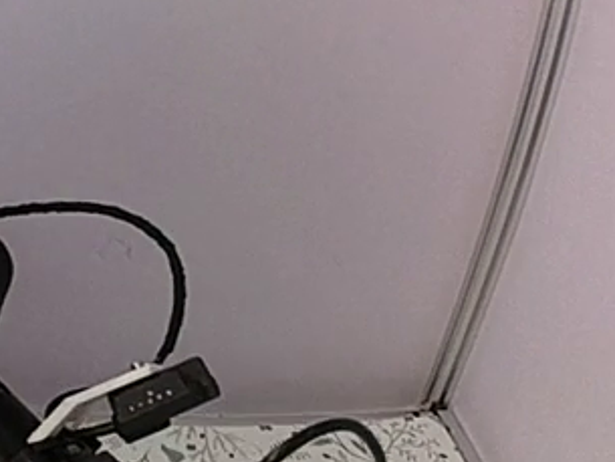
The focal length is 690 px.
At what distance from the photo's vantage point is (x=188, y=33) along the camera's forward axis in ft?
2.109

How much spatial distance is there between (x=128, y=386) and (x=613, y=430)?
0.520 meters

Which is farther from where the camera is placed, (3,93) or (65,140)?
(65,140)

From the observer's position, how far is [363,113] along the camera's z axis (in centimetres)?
73.2

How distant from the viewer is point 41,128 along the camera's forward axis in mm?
651

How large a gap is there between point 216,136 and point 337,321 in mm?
295

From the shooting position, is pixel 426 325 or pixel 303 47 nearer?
pixel 303 47

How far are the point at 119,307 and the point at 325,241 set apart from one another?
0.822ft

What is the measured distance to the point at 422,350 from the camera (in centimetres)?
92.1

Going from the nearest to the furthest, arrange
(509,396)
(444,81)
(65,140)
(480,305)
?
(65,140) < (444,81) < (509,396) < (480,305)

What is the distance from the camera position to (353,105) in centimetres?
72.4

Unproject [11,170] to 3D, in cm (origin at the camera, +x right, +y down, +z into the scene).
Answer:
(-30.6, -5.8, 66.4)

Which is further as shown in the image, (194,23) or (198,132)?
(198,132)

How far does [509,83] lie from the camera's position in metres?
0.759

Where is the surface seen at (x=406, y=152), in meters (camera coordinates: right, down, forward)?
(0.112, -0.087, 0.768)

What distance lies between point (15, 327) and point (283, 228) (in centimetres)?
33.8

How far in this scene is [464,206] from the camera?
2.707 ft

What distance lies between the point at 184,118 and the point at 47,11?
0.176 m

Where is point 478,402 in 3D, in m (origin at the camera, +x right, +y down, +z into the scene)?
(0.226, 0.227, 0.873)

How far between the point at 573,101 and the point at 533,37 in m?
0.089

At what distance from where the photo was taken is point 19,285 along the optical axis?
0.732 metres

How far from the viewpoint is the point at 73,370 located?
2.628 ft

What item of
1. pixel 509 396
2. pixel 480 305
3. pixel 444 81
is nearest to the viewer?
pixel 444 81
